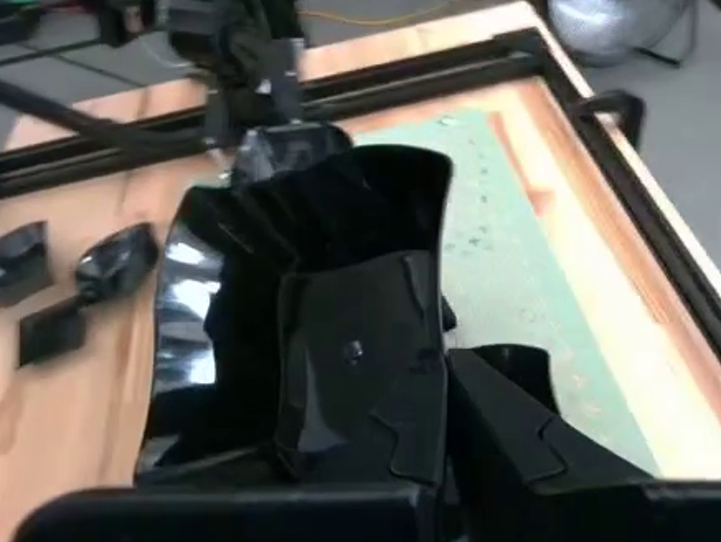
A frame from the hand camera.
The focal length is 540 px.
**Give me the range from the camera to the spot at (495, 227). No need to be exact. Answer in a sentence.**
In camera coordinates, the spot at (495, 227) has a depth of 0.52 meters.

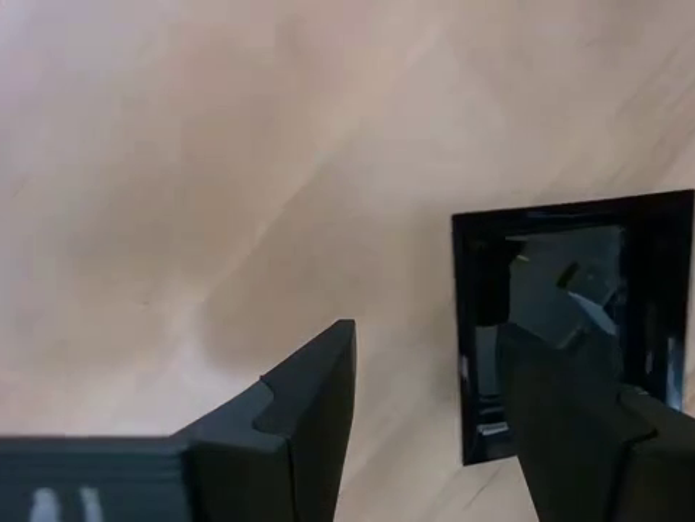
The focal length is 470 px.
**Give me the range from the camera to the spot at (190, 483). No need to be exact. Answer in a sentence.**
In camera coordinates, the spot at (190, 483) has a depth of 0.04 meters.

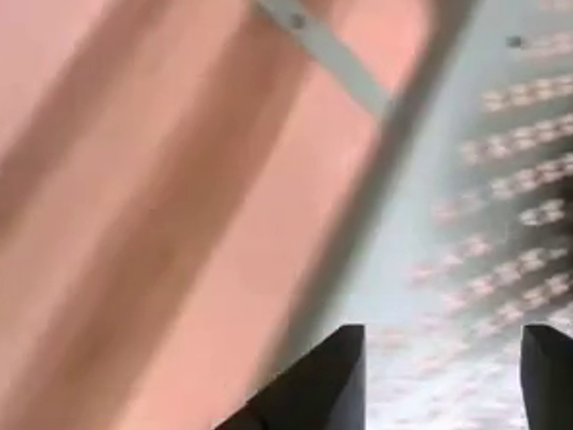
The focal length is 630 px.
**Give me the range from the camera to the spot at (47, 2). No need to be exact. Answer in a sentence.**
In camera coordinates, the spot at (47, 2) has a depth of 0.24 meters.

